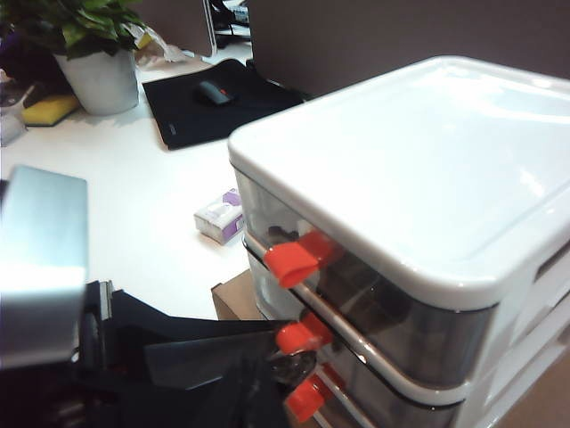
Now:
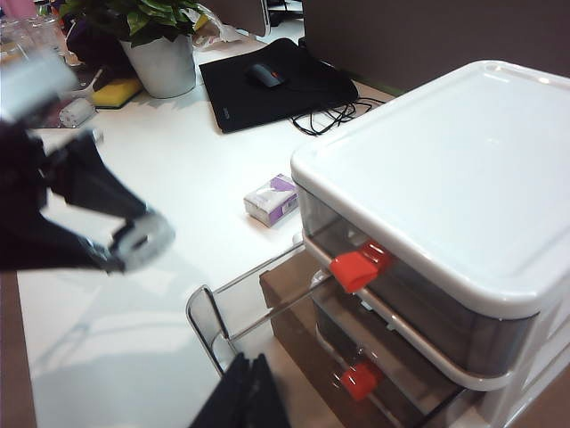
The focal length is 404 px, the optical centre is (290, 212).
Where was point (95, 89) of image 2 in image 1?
[26, 106]
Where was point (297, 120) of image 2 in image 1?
hidden
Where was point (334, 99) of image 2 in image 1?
hidden
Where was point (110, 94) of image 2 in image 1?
[43, 112]
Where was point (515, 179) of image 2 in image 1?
[497, 159]
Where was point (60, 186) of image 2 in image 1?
out of view
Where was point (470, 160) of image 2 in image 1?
[447, 143]
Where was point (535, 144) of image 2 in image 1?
[509, 127]
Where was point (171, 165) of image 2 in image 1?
[112, 183]
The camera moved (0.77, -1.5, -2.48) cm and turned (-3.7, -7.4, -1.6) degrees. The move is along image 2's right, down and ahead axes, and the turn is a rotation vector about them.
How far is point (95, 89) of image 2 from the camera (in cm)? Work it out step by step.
Match in image 1: (26, 106)
Lens distortion: small
With the camera's turn undone = (26, 106) rotated by (3.7, 7.4, 1.6) degrees = (94, 80)
Disparity in y = 80 − 89 = -9 px, too small to triangulate
Estimated depth ≈ 94.9 cm
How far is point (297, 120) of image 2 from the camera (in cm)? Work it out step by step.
Match in image 1: hidden, so can't triangulate
Estimated depth ≈ 76.5 cm
